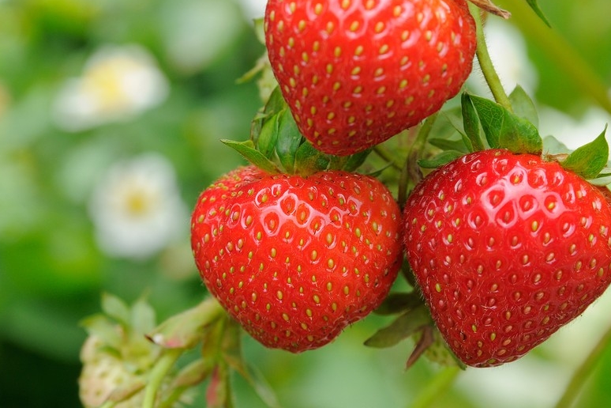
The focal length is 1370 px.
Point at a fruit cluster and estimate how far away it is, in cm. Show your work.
Pixel: (352, 224)
Endpoints: (267, 5), (545, 338)
Span in pixels = sqrt((545 - 267)^2 + (338 - 5)^2) = 434 px
Actual span ≈ 6.7 cm
Distance from the camera = focal length * actual span / span in pixels = 1370 * 6.7 / 434 = 21.1 cm
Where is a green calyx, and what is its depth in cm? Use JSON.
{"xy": [527, 139], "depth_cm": 21.7}
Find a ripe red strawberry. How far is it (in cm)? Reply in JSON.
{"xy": [508, 251], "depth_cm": 21.0}
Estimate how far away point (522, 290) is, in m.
0.212
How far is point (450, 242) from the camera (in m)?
0.212
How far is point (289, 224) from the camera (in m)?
0.218
